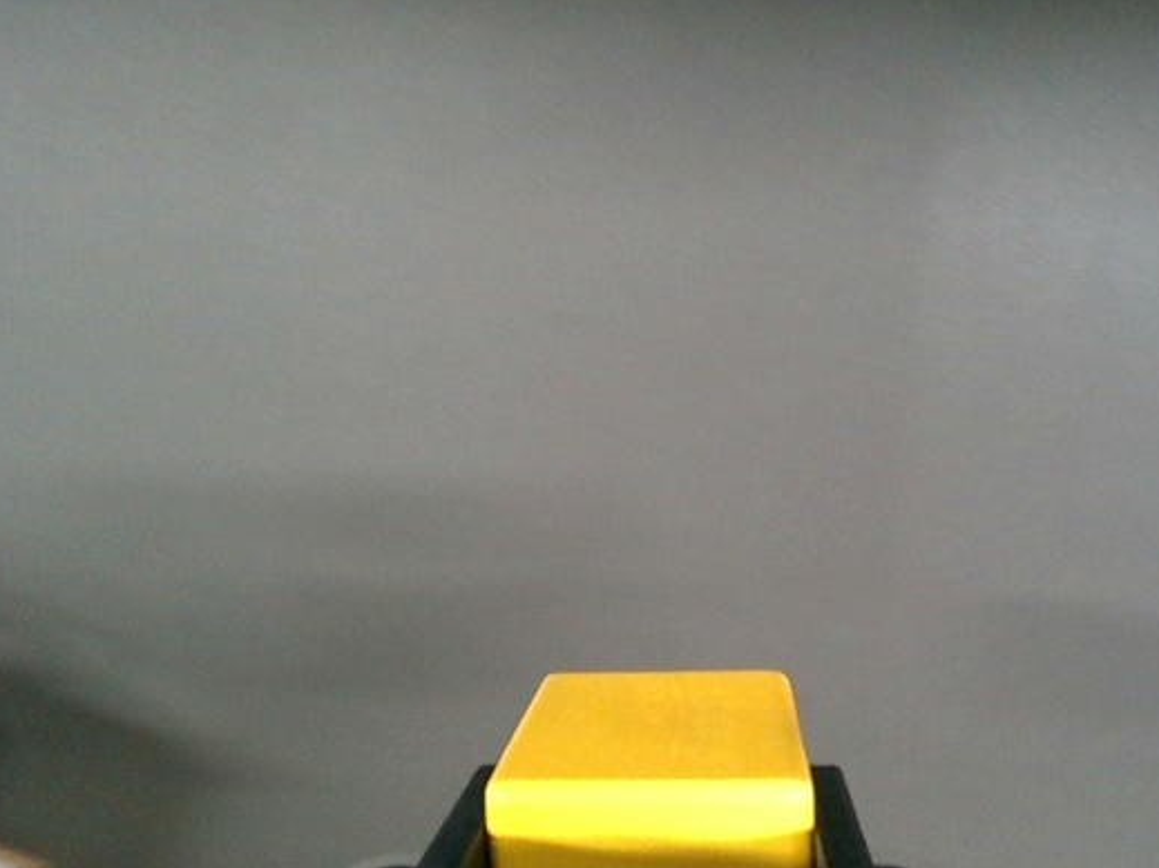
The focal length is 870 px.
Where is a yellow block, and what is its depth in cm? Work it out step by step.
Location: (650, 808)
Endpoints: (495, 862), (809, 857)
Size in the image = √((809 − 495)² + (862 − 857)²) = 314 px
Real size ≈ 4.7 cm
Distance from the camera = focal length × real size ÷ size in the image = 870 × 4.7 ÷ 314 = 13.0 cm
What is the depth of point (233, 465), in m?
0.45
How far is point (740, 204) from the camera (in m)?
0.41
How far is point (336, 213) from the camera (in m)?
0.41
